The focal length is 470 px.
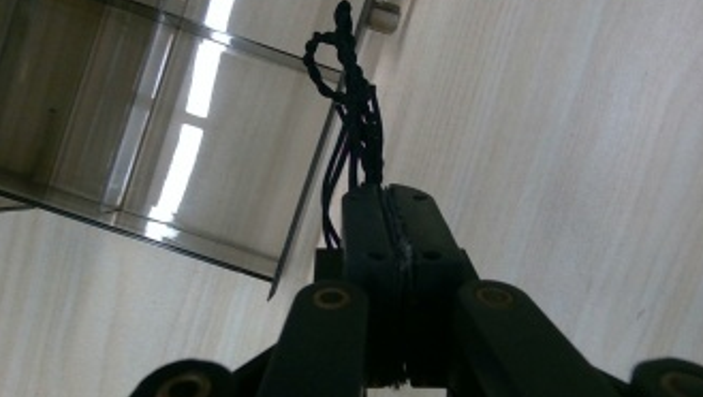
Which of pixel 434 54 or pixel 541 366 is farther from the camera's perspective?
pixel 434 54

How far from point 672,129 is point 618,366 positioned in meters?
0.093

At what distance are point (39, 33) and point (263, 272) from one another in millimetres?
124

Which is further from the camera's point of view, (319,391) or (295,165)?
(295,165)

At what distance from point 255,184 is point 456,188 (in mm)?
76

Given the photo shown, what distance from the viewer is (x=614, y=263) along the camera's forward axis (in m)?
0.178

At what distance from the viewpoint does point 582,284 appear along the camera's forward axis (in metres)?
0.178

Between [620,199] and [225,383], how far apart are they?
0.169m

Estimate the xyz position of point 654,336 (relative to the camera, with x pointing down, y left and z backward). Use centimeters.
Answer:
(5.3, -11.7, -18.0)

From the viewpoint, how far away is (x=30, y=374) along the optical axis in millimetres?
183

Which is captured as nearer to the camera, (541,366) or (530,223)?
(541,366)

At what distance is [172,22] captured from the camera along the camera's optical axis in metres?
0.171

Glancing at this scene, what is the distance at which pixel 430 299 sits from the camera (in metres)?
0.079

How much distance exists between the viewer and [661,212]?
176mm

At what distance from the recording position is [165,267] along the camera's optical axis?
0.179m

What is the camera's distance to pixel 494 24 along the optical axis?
0.172m

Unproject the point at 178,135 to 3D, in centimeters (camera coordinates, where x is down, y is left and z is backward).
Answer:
(-2.4, 6.6, -17.5)

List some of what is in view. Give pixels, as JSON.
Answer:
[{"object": "thin black braided cord", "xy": [357, 94]}]
